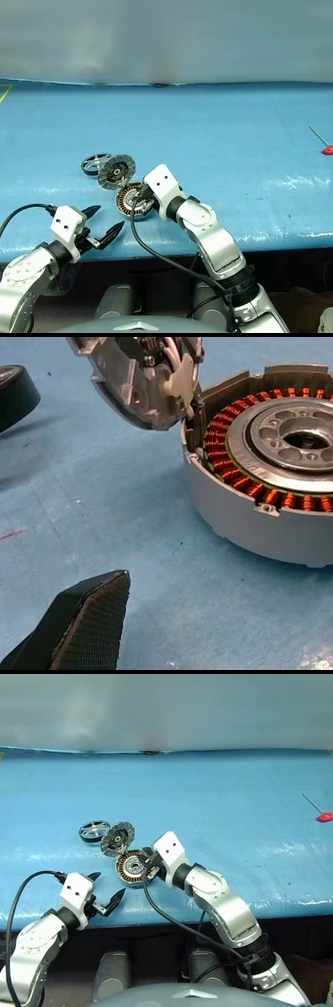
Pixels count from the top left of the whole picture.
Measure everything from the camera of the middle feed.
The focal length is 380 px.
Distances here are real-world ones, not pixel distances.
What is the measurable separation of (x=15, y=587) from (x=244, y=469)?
89mm

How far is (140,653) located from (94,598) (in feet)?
0.126

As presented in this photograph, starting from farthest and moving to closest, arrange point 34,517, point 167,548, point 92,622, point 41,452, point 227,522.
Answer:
point 41,452
point 34,517
point 167,548
point 227,522
point 92,622

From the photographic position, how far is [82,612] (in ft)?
0.252

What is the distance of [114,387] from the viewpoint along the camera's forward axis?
9.9 cm

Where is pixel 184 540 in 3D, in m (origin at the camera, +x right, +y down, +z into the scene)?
(0.007, 0.014, 0.141)

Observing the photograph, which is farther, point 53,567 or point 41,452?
point 41,452

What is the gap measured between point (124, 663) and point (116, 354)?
8.6 cm

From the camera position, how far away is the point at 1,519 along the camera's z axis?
0.528 ft

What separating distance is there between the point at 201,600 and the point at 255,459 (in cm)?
5.1

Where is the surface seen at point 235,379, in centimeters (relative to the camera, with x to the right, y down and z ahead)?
(2.9, -5.1, 15.5)

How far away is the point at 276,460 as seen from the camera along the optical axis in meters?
0.121

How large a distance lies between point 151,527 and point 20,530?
0.052 metres

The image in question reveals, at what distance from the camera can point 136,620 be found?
120 millimetres

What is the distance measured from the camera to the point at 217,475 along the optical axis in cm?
12.5

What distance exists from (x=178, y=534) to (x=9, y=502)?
0.248 feet

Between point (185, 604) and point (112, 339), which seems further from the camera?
point (185, 604)

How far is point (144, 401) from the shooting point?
0.112 meters

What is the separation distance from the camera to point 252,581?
12.4 centimetres

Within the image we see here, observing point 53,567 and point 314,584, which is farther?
point 53,567

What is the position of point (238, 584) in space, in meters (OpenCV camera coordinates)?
(0.024, 0.028, 0.124)

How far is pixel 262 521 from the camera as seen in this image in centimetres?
10.7

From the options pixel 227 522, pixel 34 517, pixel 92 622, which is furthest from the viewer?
pixel 34 517
